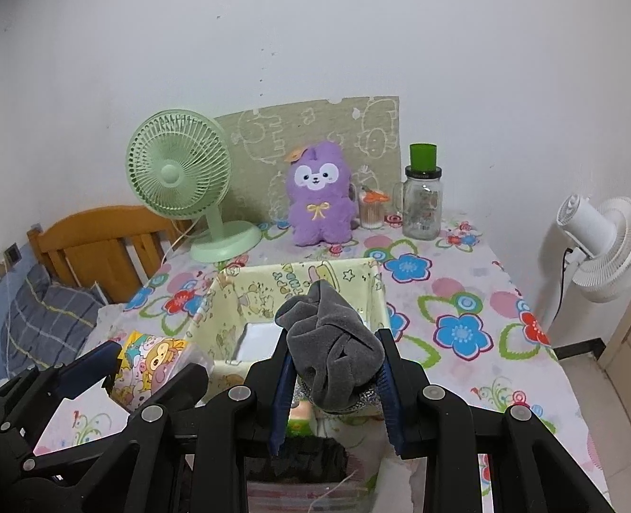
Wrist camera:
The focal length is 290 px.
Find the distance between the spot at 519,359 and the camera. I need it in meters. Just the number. 0.276
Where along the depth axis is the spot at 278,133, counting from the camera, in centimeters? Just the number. 62.7
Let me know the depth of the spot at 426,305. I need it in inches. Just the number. 15.5
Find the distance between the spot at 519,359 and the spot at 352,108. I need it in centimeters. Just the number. 56.9
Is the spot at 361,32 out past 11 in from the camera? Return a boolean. true
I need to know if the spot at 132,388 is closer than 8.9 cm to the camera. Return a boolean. false
